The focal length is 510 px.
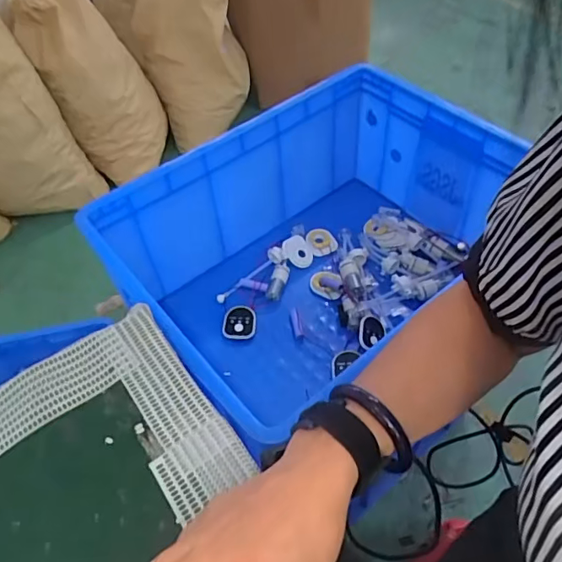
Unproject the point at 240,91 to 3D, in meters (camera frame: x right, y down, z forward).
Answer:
(-0.127, -0.603, 1.624)

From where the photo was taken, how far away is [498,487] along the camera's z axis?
67.9cm

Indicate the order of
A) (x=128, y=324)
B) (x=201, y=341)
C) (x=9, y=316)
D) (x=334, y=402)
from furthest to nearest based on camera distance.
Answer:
(x=9, y=316) → (x=201, y=341) → (x=128, y=324) → (x=334, y=402)

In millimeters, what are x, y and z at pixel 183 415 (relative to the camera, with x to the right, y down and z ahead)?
(-78, 108, 410)

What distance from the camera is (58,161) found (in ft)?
4.98

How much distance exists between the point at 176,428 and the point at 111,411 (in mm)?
59

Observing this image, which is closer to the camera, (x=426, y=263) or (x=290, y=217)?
(x=426, y=263)

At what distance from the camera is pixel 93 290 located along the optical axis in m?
1.51

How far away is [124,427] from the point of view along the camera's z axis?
1.341 ft

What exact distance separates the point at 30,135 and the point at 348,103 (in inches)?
40.09

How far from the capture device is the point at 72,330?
1.08 metres

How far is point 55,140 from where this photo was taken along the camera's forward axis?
1.48 m

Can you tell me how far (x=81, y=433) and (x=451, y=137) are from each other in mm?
621

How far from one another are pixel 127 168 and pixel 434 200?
44.84 inches

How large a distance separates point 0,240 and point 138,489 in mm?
1449

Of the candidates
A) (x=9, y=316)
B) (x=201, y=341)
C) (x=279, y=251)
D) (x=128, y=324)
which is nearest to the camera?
(x=128, y=324)

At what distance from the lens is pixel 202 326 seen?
0.79 meters

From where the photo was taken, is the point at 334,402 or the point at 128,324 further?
the point at 128,324

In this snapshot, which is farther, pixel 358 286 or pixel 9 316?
pixel 9 316

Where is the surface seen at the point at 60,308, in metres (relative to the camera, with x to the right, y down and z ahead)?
(-0.647, 0.080, 1.497)

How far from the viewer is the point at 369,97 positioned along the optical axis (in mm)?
825

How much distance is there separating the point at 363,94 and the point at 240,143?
9.22 inches

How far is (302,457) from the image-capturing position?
31.6 cm
